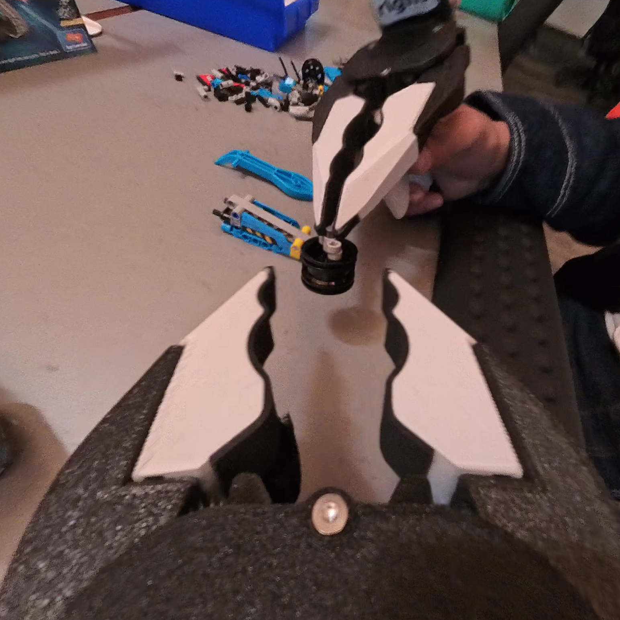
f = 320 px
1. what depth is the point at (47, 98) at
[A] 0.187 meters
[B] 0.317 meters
[B] 0.317 meters
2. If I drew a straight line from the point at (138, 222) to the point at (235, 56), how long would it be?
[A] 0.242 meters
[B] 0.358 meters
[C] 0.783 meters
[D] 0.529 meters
[B] 0.358 meters
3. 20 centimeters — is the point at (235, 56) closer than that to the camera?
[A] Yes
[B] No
[B] No
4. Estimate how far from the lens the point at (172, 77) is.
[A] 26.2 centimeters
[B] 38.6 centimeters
[B] 38.6 centimeters
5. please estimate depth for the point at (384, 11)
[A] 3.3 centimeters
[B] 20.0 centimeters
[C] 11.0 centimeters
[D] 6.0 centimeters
[B] 20.0 centimeters
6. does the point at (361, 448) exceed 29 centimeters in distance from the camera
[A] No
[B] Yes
[A] No
